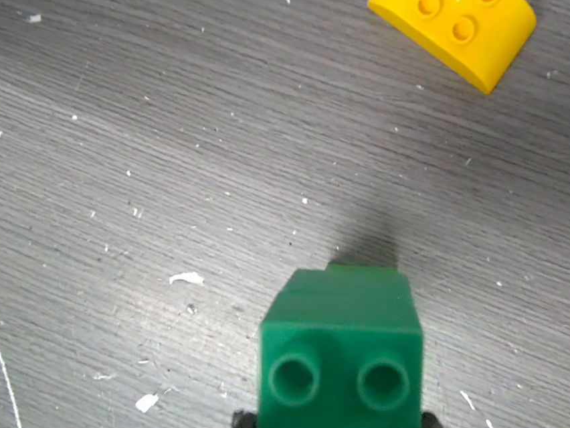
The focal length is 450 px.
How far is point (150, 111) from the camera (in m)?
0.203
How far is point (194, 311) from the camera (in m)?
0.206
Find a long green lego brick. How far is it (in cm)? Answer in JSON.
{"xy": [340, 335], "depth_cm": 8.2}
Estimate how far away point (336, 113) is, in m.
0.194
